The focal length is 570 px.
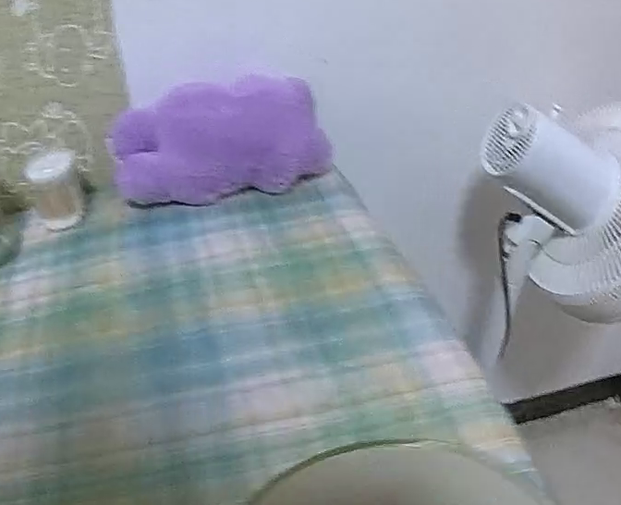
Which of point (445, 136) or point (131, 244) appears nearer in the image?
point (131, 244)

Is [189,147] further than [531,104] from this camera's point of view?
No

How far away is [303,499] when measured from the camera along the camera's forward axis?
0.553 ft

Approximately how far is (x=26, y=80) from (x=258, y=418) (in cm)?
46.5

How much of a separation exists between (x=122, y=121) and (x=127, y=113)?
1.3cm

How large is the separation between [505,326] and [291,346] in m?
0.436

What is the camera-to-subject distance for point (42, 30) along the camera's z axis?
545 mm

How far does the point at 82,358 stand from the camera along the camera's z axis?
0.413 m

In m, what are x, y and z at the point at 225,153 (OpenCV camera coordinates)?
(-0.086, -0.105, 0.584)

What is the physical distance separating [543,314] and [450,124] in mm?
488

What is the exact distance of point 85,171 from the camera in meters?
0.645

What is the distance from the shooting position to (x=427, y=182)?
31.44 inches

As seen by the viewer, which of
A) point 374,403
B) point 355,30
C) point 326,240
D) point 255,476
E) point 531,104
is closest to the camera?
point 255,476

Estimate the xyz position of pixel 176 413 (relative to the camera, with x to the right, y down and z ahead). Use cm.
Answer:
(-9.0, 10.8, 36.7)

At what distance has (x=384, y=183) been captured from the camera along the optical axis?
0.781 meters

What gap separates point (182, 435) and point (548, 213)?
1.644 ft

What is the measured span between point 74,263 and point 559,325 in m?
0.932

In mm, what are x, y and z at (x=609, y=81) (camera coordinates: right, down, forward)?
(463, -290, 779)

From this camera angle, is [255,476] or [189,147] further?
[189,147]

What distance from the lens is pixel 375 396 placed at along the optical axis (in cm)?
37.8

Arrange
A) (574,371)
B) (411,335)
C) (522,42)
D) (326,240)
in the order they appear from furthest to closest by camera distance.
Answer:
(574,371) > (522,42) > (326,240) > (411,335)

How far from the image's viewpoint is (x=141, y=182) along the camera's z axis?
22.95 inches

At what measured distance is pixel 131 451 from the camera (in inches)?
13.35
